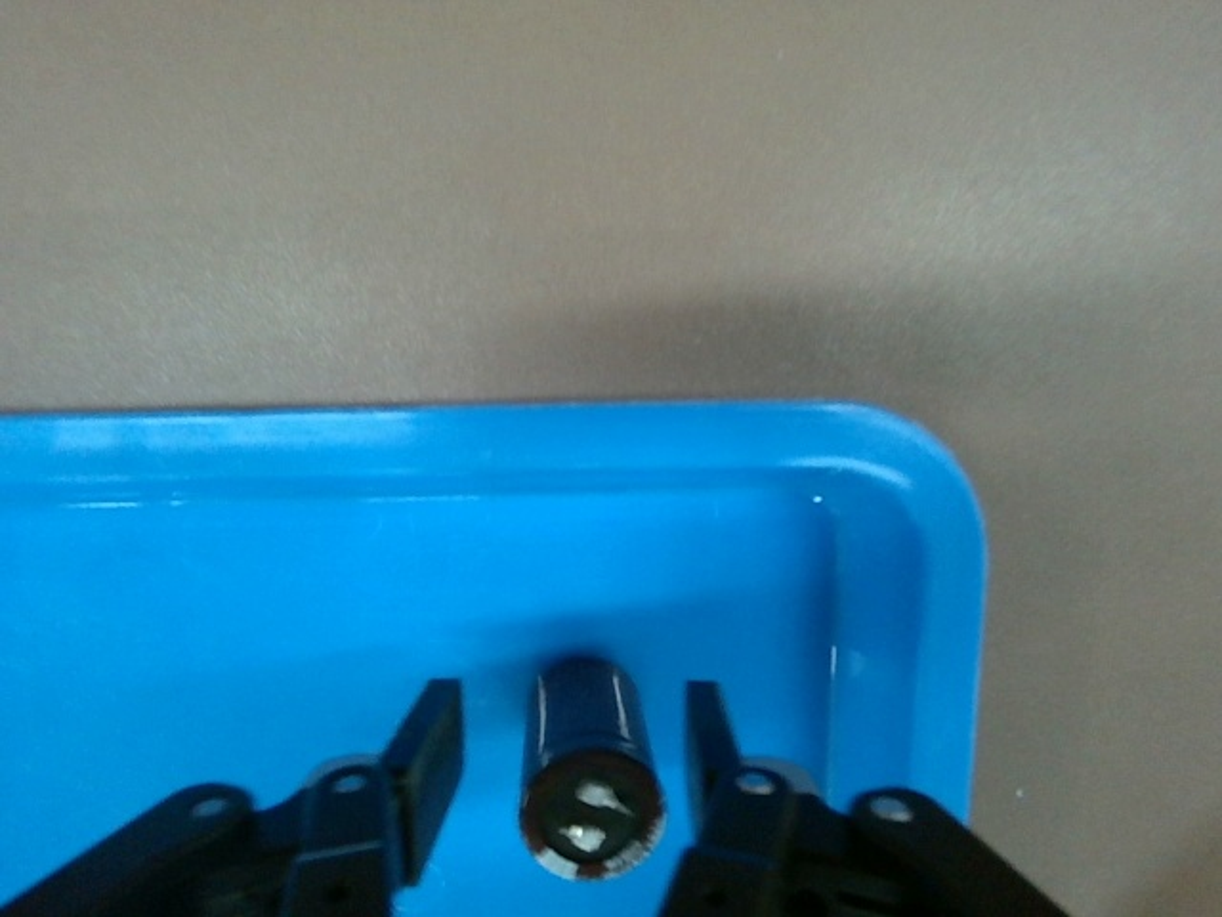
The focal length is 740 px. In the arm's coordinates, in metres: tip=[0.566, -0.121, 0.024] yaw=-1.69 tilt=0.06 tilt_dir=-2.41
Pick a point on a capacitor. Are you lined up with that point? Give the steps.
Capacitor: at (589, 770)
Going straight down, the gripper lands at: (570, 746)
Error right in the picture ≈ 0.003 m
Error up in the picture ≈ 0.004 m
Picture right, in the arm's axes = (cos(yaw), sin(yaw)) = (cos(-1.69), sin(-1.69)) = (-0.119, -0.993)
Picture up, in the arm's axes = (-sin(yaw), cos(yaw)) = (0.993, -0.119)
Move = error right · picture right + error up · picture up = 0.003 · (-0.119, -0.993) + 0.004 · (0.993, -0.119) = (0.004, -0.003) m
Goal = tip + move = (0.566, -0.121) + (0.004, -0.003) = (0.570, -0.124) m
Distance to move = √(0.004² + (-0.003)²) = 0.005 m
Lined up (within 0.02 m)? 0.005 < 0.02, so yes
